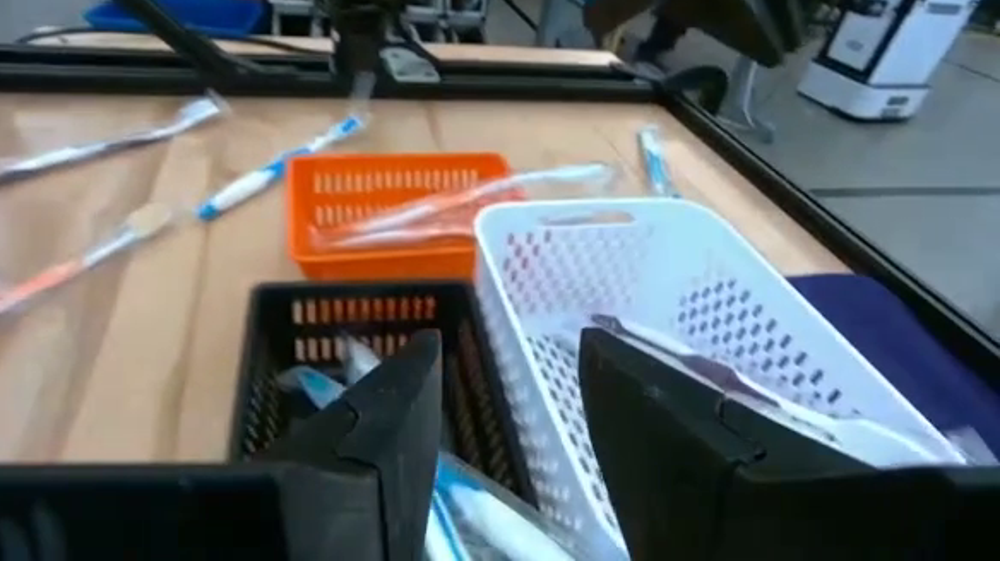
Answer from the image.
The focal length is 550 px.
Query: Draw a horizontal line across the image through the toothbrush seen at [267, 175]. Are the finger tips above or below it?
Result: below
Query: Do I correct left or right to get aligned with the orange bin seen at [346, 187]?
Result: left
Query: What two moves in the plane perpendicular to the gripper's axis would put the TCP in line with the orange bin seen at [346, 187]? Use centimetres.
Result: left 8.7, down 3.6
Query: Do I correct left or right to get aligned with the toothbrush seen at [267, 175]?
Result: left
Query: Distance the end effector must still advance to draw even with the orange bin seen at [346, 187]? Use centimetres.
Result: 28.2
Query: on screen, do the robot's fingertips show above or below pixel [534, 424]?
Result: above
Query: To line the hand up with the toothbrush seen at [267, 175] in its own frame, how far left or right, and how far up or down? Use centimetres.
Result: left 15.8, down 3.8
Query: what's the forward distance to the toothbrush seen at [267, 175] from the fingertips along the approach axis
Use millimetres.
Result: 332
